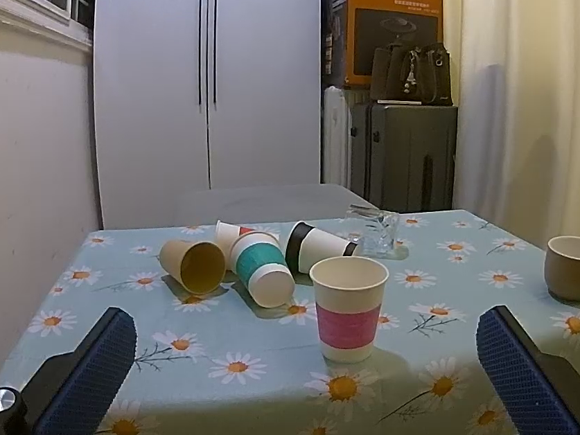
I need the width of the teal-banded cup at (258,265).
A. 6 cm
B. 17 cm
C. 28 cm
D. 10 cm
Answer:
A
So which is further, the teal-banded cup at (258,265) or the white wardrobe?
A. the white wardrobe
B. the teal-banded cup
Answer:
A
